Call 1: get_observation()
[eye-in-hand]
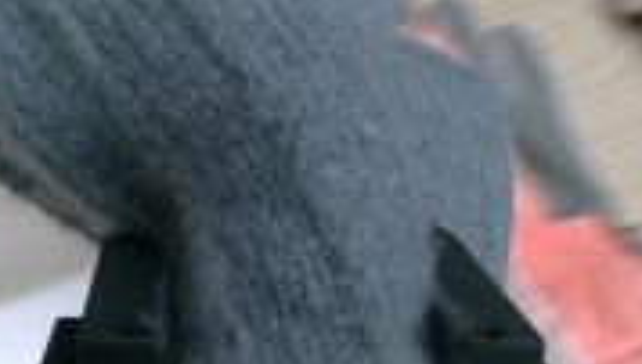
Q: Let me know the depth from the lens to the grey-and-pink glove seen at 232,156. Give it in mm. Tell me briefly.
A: Close to 85 mm.
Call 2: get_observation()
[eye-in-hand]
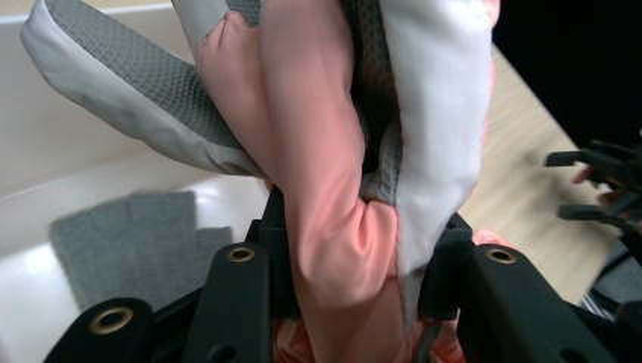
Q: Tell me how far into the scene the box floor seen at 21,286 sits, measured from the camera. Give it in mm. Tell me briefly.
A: It's about 221 mm away.
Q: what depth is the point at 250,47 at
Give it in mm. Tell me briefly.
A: It's 80 mm away.
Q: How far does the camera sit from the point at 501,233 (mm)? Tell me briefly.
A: About 421 mm.
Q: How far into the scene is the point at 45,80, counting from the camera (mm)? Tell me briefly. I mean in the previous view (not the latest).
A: 83 mm.
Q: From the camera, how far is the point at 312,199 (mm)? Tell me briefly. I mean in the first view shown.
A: Looks like 85 mm.
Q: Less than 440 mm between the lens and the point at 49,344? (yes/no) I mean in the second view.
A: Yes
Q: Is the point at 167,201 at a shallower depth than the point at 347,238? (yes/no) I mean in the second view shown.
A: No
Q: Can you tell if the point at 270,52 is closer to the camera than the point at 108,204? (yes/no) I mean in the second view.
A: Yes
